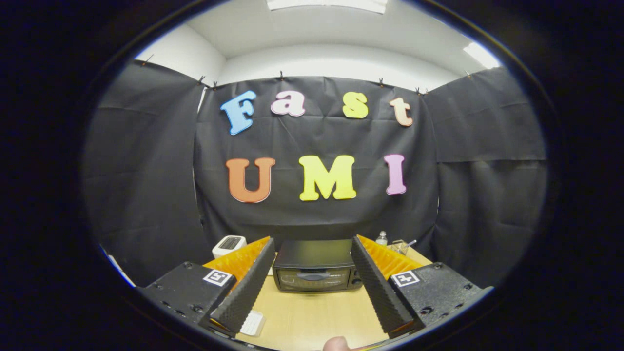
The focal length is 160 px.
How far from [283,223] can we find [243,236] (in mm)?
307

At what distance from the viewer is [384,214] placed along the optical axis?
96.6 centimetres

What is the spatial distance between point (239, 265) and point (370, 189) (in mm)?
974

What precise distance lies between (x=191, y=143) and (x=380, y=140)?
1.40m

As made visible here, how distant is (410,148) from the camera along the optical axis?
98.6cm

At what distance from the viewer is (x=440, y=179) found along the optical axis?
0.97 meters

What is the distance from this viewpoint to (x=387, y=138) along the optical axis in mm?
998

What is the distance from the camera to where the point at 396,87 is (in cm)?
102.8

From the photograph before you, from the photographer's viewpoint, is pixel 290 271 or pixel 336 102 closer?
pixel 290 271

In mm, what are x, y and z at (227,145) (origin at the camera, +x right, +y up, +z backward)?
(-627, 263, -957)

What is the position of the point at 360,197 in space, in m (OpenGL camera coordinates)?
(0.277, -0.140, -0.969)

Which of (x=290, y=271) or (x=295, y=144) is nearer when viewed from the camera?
(x=290, y=271)

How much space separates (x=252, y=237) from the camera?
90.2 centimetres

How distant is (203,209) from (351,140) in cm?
121.4

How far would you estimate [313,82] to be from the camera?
990 mm

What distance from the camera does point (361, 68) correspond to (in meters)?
1.04

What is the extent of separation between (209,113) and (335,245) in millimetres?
1355

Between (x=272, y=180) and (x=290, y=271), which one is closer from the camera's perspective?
(x=290, y=271)

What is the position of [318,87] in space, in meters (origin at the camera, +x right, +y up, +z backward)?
(0.012, 0.785, -0.992)

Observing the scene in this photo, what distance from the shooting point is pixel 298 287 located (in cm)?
45.4

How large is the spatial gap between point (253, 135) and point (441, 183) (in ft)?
4.84
